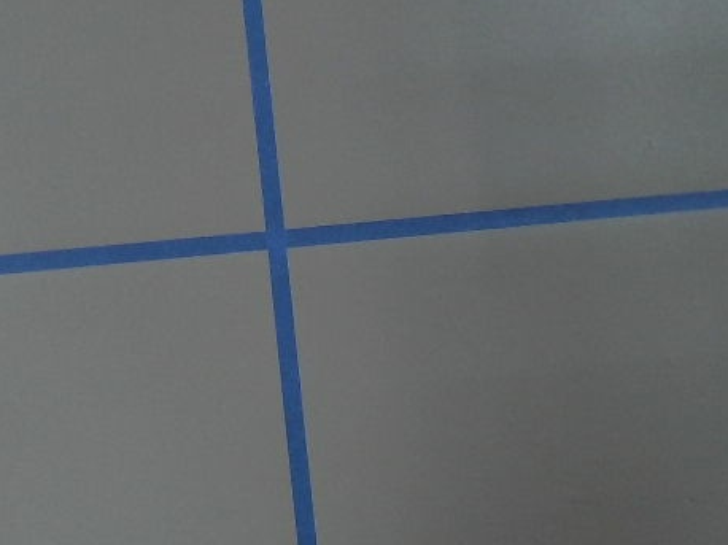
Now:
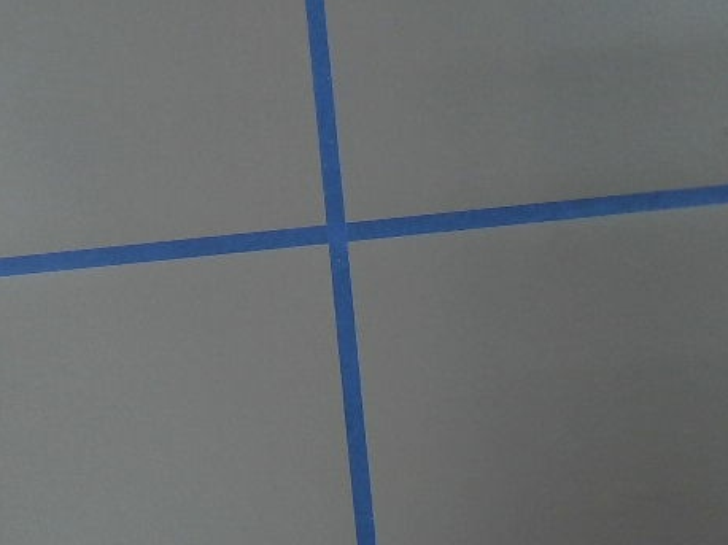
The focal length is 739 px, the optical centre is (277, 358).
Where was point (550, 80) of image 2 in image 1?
[484, 92]
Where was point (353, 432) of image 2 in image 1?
[293, 441]
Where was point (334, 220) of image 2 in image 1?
[273, 226]
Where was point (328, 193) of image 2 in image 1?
[267, 199]
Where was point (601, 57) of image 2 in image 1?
[532, 71]
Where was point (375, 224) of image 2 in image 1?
[314, 231]
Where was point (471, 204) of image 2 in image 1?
[408, 212]
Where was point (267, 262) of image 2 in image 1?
[206, 269]
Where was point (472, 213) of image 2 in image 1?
[410, 221]
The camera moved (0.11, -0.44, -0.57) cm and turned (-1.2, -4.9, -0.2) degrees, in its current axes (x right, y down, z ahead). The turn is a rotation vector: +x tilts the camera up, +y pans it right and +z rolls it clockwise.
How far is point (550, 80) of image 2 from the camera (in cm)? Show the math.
Same point in image 1: (484, 92)
Lens distortion: small
Without the rotation = (484, 92) rotated by (1.2, 4.9, 0.2) degrees = (557, 67)
Shift in y = 67 - 80 = -13 px
Pixels from centre = 67 - 358 = -291 px
Depth = (focal length * move down - pixels from centre * move ahead) / shift = (739 * (-0.44) - (-291) * (-0.57)) / (-13) = (-325.16 - 165.87) / (-13) = -491.03 / (-13) = 37.8 cm
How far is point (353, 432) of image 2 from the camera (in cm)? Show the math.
Same point in image 1: (293, 441)
Lens distortion: small
Without the rotation = (293, 441) rotated by (1.2, 4.9, 0.2) degrees = (356, 426)
Shift in y = 426 - 432 = -6 px, too small to triangulate
Estimated depth ~ 39.1 cm
